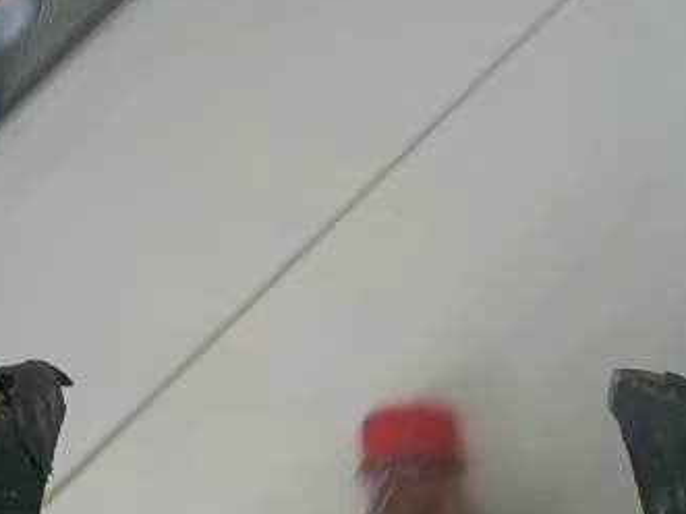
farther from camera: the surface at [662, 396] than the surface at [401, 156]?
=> No.
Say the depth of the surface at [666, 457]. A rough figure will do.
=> About 9 cm.
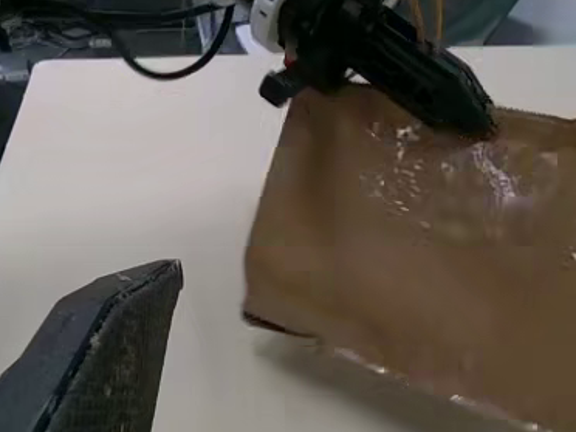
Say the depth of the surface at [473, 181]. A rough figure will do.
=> About 26 cm.
